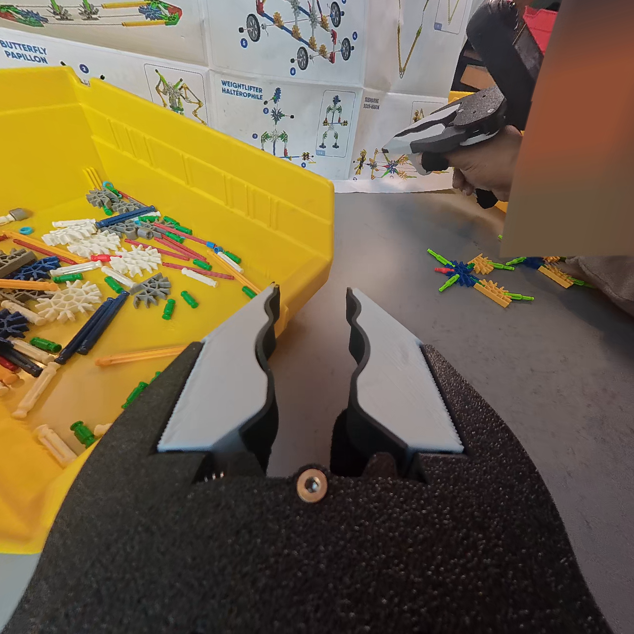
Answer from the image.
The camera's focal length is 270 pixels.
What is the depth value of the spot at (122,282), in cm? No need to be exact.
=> 21 cm.
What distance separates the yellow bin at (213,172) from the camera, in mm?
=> 217 mm.
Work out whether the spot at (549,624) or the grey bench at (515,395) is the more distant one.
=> The grey bench at (515,395).
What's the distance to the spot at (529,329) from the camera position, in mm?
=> 265 mm.
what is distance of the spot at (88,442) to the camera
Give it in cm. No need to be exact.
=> 15 cm.
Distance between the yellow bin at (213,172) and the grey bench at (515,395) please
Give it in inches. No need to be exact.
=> 12 in.
